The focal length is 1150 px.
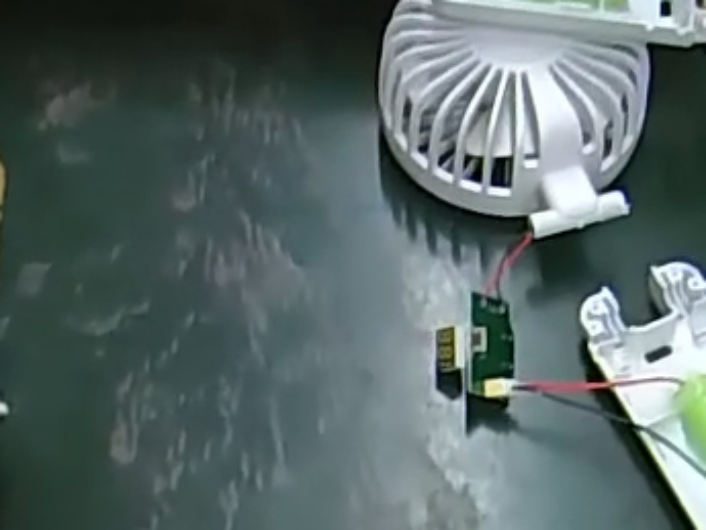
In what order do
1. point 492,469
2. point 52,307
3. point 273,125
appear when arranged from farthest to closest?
point 273,125 → point 52,307 → point 492,469

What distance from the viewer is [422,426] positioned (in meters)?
0.336

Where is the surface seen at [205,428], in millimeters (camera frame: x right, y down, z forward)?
(-42, 47, 338)

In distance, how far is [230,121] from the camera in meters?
0.401

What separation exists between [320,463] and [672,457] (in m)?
0.099

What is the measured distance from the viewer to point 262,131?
0.399 m

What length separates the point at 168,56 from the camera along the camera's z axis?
1.377 ft

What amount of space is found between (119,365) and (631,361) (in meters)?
0.153

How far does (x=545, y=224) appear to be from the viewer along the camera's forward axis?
34.3 cm

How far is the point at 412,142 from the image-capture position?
1.211 feet

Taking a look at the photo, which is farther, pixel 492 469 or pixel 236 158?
pixel 236 158

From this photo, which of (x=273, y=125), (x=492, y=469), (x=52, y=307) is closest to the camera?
(x=492, y=469)

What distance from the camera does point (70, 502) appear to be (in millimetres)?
332

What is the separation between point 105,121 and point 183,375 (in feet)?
0.346

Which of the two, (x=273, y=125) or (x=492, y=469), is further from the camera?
(x=273, y=125)

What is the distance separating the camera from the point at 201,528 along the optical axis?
32.3 cm

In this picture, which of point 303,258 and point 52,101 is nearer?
point 303,258

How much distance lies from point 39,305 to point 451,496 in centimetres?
14.1

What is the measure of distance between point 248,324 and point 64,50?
14.0 centimetres

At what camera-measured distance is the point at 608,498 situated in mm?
324

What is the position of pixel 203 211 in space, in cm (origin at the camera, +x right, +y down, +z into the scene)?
(-4.8, -1.7, 38.0)

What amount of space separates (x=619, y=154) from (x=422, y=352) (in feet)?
0.303

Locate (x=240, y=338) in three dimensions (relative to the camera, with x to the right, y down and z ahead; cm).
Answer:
(-3.4, 2.2, 35.3)
